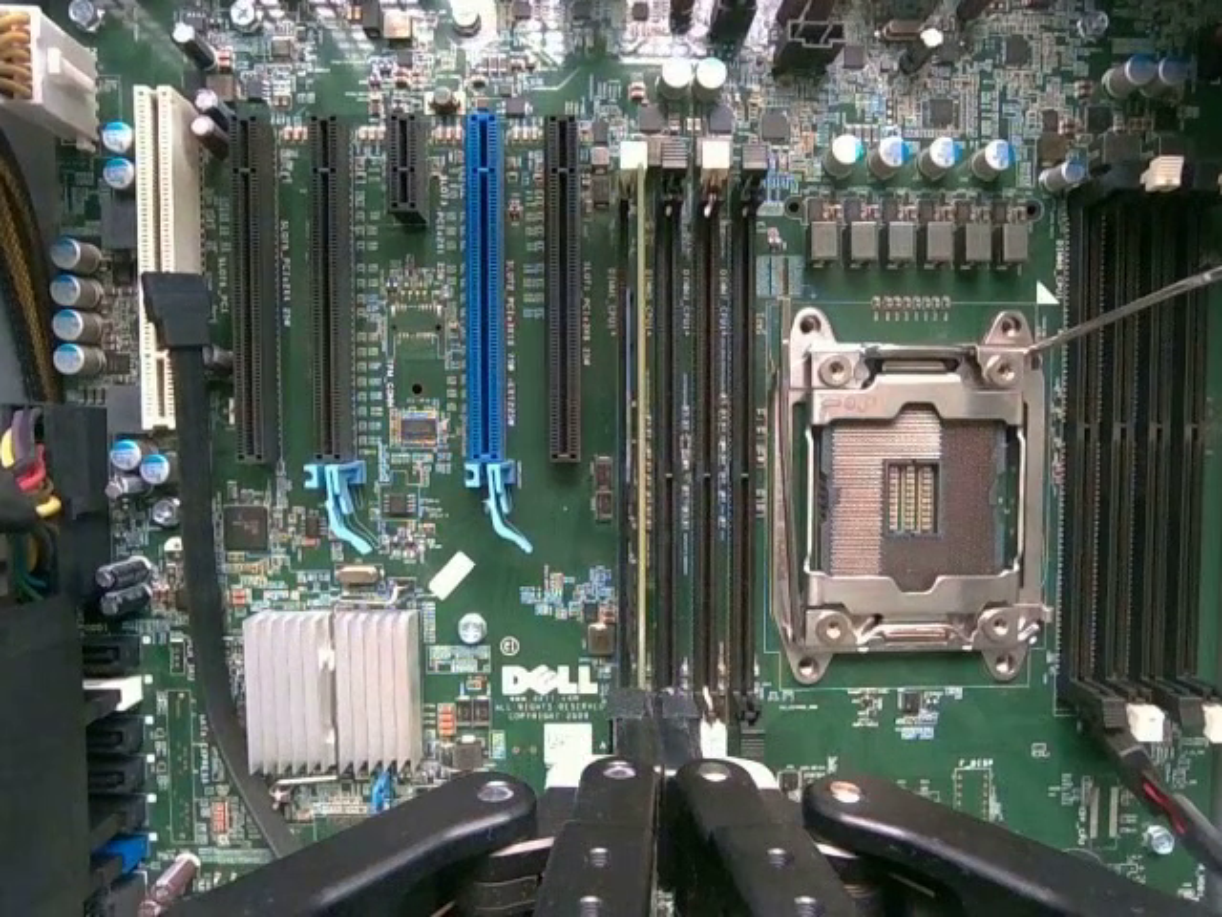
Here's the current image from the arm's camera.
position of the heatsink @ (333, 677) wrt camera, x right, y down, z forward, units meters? (-0.073, 0.055, 0.199)
